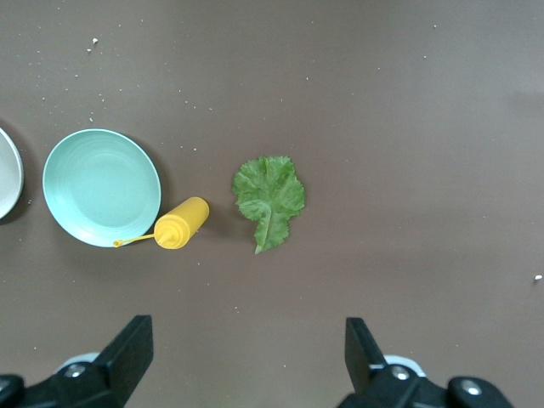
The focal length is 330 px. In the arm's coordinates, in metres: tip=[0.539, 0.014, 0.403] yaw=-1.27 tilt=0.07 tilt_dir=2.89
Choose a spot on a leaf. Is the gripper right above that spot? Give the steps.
Leaf: at (267, 187)
Going straight down, the gripper lands at: (273, 200)
Error right in the picture ≈ -0.011 m
Error up in the picture ≈ 0.022 m
Picture right, in the arm's axes = (cos(yaw), sin(yaw)) = (cos(-1.27), sin(-1.27)) = (0.296, -0.955)
Picture up, in the arm's axes = (-sin(yaw), cos(yaw)) = (0.955, 0.296)
Move = error right × picture right + error up × picture up = -0.011 × (0.296, -0.955) + 0.022 × (0.955, 0.296) = (0.018, 0.017) m
Target = tip + move = (0.539, 0.014) + (0.018, 0.017) = (0.557, 0.031) m
Length of the move = √(0.018² + 0.017²) = 0.025 m
Lined up (within 0.02 m)? 0.025 ≥ 0.02, so no
